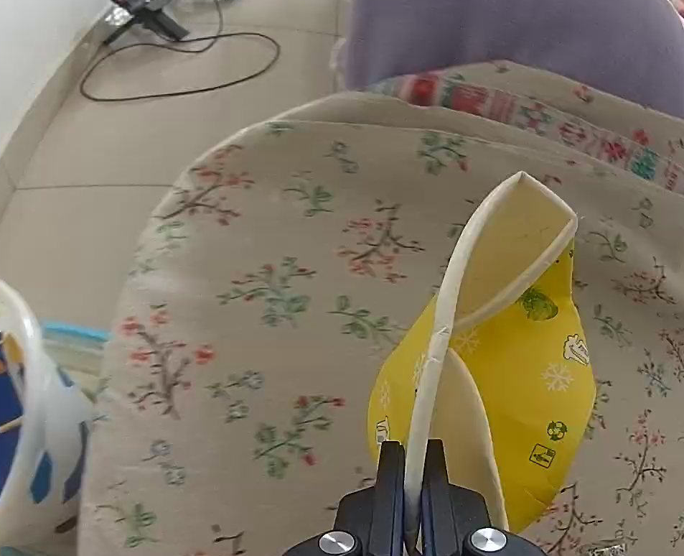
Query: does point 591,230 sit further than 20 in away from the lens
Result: no
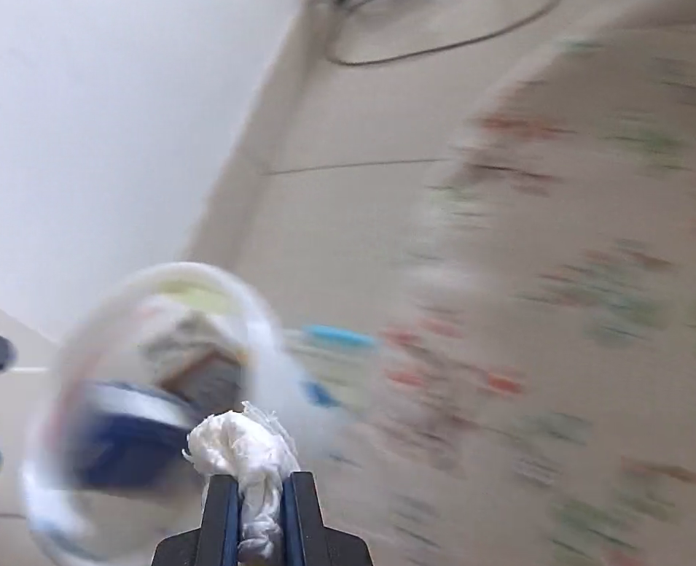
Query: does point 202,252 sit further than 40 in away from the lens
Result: no
